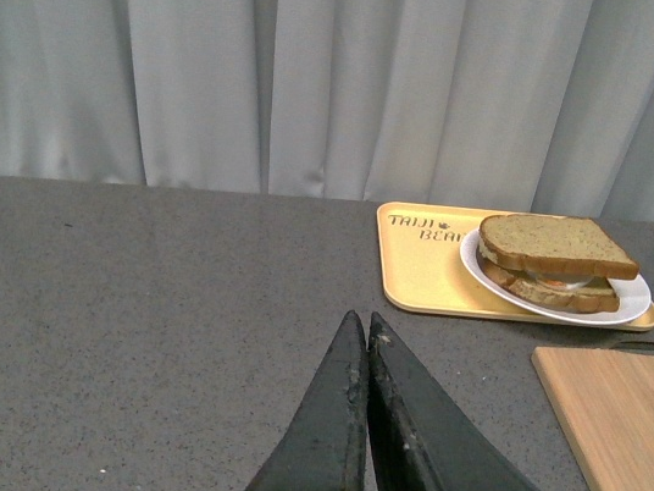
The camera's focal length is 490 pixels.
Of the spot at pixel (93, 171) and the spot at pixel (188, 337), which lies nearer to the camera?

spot at pixel (188, 337)

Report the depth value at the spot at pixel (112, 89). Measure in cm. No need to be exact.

65

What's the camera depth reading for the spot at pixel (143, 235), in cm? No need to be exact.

62

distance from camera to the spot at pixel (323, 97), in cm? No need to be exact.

64

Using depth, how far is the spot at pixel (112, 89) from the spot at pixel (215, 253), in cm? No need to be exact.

27

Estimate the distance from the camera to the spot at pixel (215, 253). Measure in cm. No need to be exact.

60

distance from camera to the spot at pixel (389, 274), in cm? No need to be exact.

59

